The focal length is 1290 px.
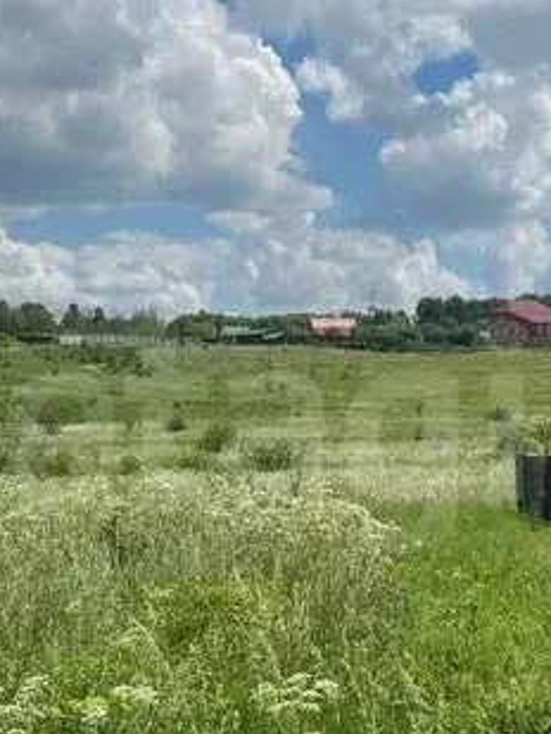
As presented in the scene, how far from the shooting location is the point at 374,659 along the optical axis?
6755 millimetres

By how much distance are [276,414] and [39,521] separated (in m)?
20.6

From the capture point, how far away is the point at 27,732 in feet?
12.9

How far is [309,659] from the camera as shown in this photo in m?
6.51

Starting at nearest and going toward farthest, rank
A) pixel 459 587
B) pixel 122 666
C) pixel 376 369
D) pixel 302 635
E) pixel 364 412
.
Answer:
pixel 122 666, pixel 302 635, pixel 459 587, pixel 376 369, pixel 364 412

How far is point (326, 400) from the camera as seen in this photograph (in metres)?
31.6

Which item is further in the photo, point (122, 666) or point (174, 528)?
point (174, 528)

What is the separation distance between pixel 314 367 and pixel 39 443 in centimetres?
632

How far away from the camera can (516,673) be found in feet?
23.2

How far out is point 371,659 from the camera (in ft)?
22.1

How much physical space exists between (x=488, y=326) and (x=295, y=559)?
25.0 m

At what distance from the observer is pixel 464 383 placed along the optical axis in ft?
99.6

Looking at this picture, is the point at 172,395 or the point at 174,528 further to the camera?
the point at 172,395

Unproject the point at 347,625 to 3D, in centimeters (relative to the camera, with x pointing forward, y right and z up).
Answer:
(766, 44, -156)

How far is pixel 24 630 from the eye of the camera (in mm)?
6954

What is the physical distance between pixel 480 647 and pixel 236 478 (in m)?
9.45

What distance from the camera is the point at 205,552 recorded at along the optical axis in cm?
936

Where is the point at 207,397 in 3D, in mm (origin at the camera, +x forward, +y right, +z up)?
(29512, -1558, -737)

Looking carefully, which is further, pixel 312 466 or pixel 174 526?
pixel 312 466

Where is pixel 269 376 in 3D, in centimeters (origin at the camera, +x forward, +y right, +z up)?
(2814, -13, -24)

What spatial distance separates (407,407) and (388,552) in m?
24.4

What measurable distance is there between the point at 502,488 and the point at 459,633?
11.3 metres

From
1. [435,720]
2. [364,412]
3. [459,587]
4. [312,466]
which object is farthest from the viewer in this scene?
[364,412]
